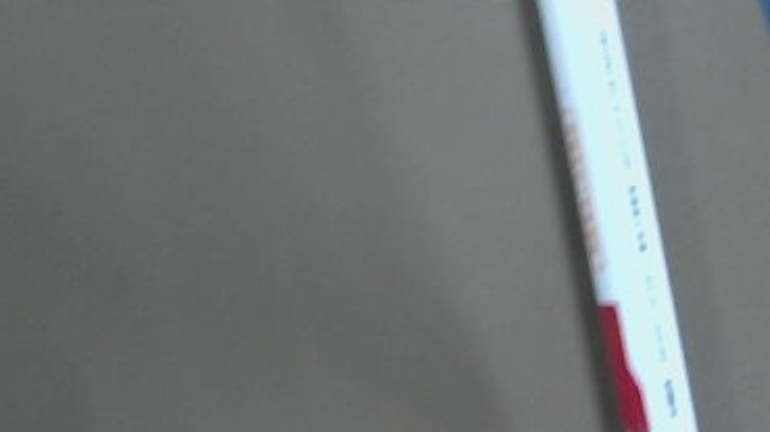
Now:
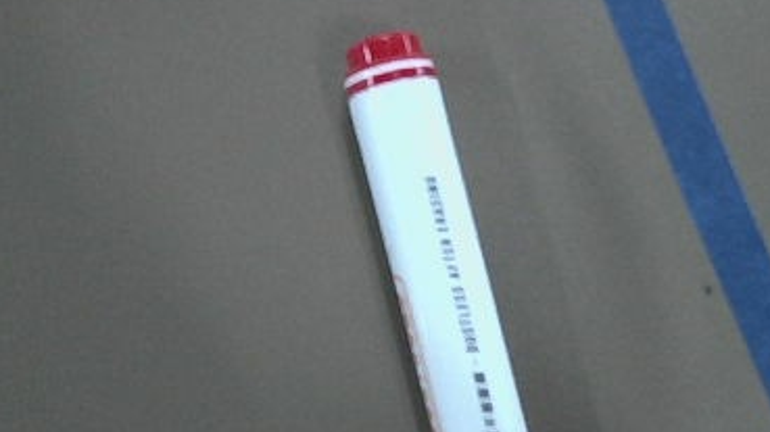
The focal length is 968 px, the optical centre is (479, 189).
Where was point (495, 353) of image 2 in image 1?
[642, 173]
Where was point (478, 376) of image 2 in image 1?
[631, 188]
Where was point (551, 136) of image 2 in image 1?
[681, 9]
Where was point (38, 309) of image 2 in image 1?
[270, 122]
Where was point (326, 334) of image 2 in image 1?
[500, 155]
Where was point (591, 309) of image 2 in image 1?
[704, 147]
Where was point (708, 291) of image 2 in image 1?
out of view
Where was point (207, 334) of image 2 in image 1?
[407, 150]
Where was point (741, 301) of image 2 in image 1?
out of view
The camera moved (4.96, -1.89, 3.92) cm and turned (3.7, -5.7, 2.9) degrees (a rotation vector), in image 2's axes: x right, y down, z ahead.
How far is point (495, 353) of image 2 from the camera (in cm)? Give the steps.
Same point in image 1: (642, 173)
Lens distortion: small
With the camera's turn undone = (642, 173) rotated by (-3.7, 5.7, -2.9) degrees = (744, 225)
Parallax in x = 744 - 495 = 249 px
Pixels from centre = 744 - 479 = 265 px
Depth = (focal length * move right - pixels from centre * move ahead) / parallax = (968 * 4.96 - 265 * 3.92) / 249 = (4801.28 - 1038.8) / 249 = 3762.48 / 249 = 15.1 cm
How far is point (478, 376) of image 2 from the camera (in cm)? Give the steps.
Same point in image 1: (631, 188)
Lens distortion: small
With the camera's turn undone = (631, 188) rotated by (-3.7, 5.7, -2.9) degrees = (733, 241)
Parallax in x = 733 - 478 = 255 px
Pixels from centre = 733 - 479 = 254 px
Depth = (focal length * move right - pixels from centre * move ahead) / parallax = (968 * 4.96 - 254 * 3.92) / 255 = (4801.28 - 995.68) / 255 = 3805.6 / 255 = 14.9 cm
